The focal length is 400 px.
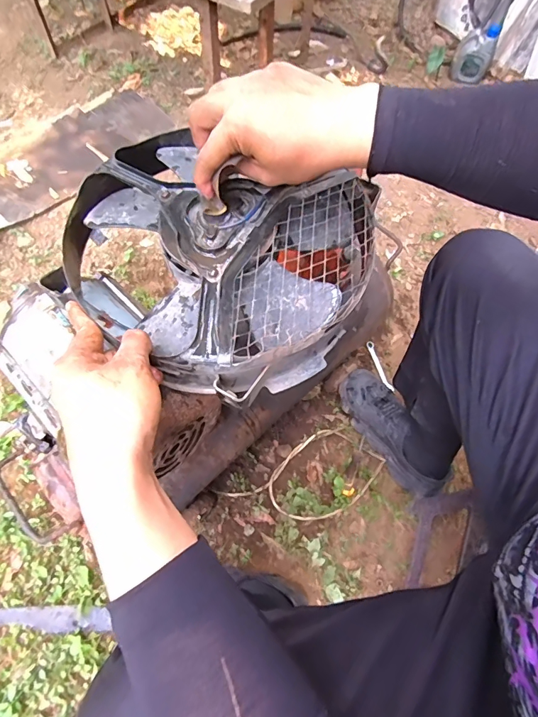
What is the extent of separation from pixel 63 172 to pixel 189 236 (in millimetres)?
1037

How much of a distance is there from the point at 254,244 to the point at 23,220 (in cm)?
100.1

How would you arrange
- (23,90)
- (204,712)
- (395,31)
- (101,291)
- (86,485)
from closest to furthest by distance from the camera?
(204,712)
(86,485)
(101,291)
(23,90)
(395,31)

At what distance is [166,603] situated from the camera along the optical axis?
0.22 metres

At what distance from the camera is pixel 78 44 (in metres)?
1.37

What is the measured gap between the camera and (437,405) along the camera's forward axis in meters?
0.64

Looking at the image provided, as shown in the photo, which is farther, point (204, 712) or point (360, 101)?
point (360, 101)

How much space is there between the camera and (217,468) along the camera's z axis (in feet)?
2.08

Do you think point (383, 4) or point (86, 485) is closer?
point (86, 485)

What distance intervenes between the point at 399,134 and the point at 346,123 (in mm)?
40

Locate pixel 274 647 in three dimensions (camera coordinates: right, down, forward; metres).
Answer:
(0.003, 0.173, 0.238)

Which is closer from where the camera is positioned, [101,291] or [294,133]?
[294,133]

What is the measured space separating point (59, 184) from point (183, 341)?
3.514 ft

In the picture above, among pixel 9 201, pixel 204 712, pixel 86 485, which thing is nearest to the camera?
pixel 204 712

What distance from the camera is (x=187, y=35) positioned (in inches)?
58.66

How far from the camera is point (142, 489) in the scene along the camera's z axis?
247 mm

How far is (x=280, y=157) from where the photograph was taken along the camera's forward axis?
0.31 m

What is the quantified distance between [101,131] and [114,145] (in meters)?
0.05

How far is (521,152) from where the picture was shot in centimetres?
28.2

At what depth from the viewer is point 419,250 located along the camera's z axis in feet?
3.65

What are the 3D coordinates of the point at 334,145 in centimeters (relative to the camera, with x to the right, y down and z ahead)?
(4.9, -16.0, 29.8)

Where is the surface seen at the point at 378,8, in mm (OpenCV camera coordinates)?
(451, -1440, 1628)

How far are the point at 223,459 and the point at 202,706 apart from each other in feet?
1.43
